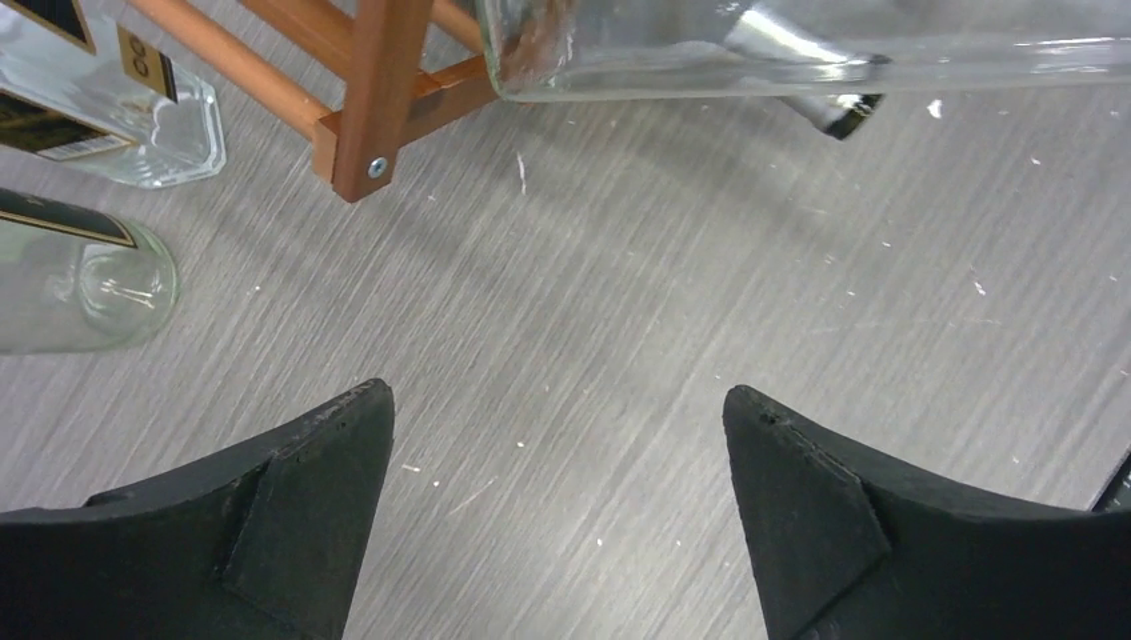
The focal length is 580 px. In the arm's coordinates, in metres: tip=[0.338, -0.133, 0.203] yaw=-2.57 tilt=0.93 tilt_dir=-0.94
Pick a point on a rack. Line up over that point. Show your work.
Rack: pixel (406, 100)
Where the gripper would land: (588, 371)
Offset right in the image ~ -0.046 m
Offset up in the image ~ 0.086 m
Image right, in the arm's axes = (cos(yaw), sin(yaw)) = (cos(-2.57), sin(-2.57)) = (-0.841, -0.541)
Image up, in the arm's axes = (-sin(yaw), cos(yaw)) = (0.541, -0.841)
Move = offset right * image right + offset up * image up = -0.046 * (-0.841, -0.541) + 0.086 * (0.541, -0.841) = (0.085, -0.047) m
New position = tip + move = (0.338, -0.133) + (0.085, -0.047) = (0.423, -0.180) m
Distance to move = sqrt(0.085**2 + (-0.047)**2) = 0.097 m
Lined up to begin with (within 0.02 m)? 0.097 >= 0.02, so no
